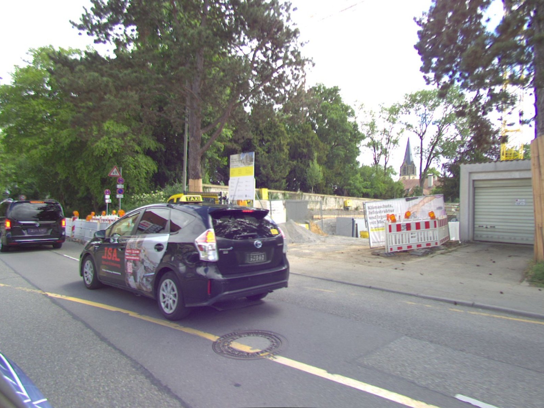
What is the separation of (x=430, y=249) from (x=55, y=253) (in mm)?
13142

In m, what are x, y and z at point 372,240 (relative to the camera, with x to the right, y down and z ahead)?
(4.71, 1.64, 15.73)

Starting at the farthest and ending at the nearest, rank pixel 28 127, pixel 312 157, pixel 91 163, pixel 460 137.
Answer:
pixel 460 137, pixel 312 157, pixel 28 127, pixel 91 163

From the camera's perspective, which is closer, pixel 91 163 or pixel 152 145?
pixel 91 163

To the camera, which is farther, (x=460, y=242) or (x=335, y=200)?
(x=335, y=200)

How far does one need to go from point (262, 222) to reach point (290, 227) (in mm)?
434

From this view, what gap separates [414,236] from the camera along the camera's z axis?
513 inches

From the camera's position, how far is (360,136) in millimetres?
60210

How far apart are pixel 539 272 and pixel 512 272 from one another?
2.00ft

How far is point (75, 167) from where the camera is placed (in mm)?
26404

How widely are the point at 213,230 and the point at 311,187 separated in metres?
43.5

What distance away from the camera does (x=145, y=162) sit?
2806cm

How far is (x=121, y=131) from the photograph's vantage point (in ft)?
88.0

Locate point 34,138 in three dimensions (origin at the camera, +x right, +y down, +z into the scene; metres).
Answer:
(-18.71, -5.05, 27.28)

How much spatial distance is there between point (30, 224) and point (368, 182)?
48.9 meters

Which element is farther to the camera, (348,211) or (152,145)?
(348,211)

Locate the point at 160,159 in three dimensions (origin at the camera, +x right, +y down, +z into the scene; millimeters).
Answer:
(-10365, -4051, 31964)

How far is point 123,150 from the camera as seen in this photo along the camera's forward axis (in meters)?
26.0

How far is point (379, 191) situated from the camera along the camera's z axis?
53.5 metres

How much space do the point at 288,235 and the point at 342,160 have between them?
188 ft

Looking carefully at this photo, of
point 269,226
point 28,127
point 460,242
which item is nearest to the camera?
point 269,226

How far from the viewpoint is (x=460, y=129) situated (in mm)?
73263

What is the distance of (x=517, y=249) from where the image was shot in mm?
11153
